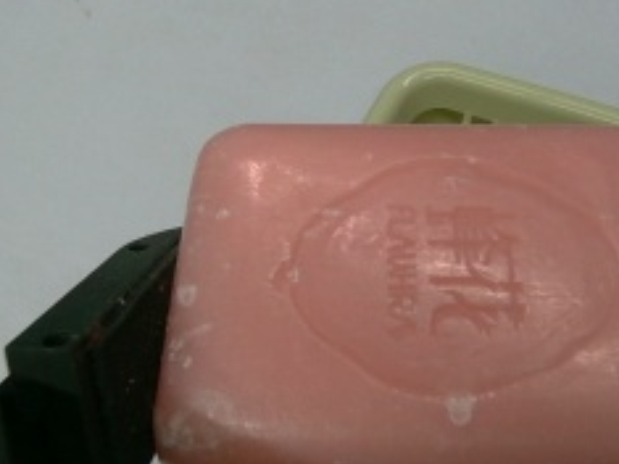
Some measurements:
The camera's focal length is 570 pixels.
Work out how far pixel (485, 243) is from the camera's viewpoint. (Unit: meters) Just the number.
0.07
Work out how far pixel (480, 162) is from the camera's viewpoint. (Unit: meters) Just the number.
0.08
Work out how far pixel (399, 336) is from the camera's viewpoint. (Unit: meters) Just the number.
0.07
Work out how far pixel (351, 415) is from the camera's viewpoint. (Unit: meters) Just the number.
0.07
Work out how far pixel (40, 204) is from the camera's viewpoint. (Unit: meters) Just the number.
0.24
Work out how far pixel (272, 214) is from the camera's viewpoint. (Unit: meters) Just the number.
0.08
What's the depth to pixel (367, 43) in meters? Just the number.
0.24
